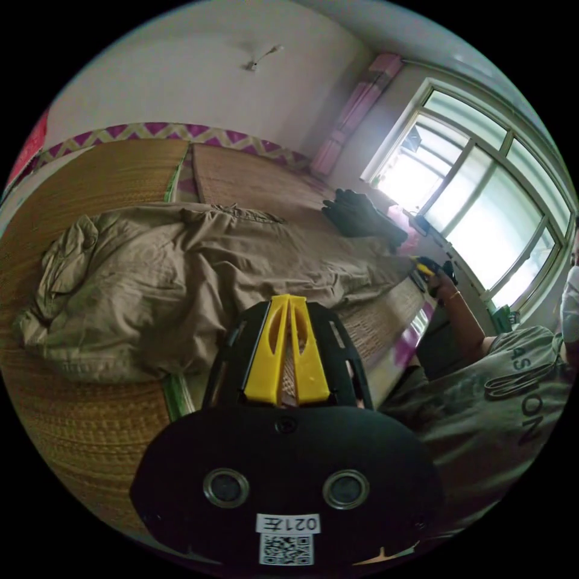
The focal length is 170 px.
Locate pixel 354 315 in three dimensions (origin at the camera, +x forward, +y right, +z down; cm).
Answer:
(39.8, 14.9, 5.0)

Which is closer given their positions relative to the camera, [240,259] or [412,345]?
[240,259]

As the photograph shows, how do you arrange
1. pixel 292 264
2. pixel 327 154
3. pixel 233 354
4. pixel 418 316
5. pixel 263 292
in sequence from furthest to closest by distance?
pixel 327 154 > pixel 418 316 > pixel 292 264 > pixel 263 292 > pixel 233 354

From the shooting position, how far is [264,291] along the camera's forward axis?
0.28 metres

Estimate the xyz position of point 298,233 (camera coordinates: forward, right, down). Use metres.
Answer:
(0.492, 0.015, -0.184)

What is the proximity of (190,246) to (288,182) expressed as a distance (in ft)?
3.32

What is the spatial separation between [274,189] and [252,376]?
921 mm

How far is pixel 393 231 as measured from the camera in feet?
2.40

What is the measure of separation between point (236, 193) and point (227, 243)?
38.5 cm

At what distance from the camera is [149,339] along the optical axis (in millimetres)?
161

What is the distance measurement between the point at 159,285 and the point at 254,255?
0.642ft

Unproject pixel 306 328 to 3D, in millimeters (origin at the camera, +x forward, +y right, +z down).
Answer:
(93, 7, 19)

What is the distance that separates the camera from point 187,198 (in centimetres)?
43.0

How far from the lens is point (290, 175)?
1.23m

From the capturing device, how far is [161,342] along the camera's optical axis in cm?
16.6

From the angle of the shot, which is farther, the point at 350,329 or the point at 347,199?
the point at 347,199

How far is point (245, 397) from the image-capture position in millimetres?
61

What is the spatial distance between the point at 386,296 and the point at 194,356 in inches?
23.07

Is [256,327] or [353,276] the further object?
[353,276]

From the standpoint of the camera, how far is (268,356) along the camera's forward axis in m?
0.08

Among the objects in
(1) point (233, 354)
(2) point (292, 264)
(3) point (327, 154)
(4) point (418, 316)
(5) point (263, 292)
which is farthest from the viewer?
(3) point (327, 154)

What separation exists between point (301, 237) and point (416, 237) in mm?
1110

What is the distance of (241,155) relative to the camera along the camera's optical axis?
1128mm
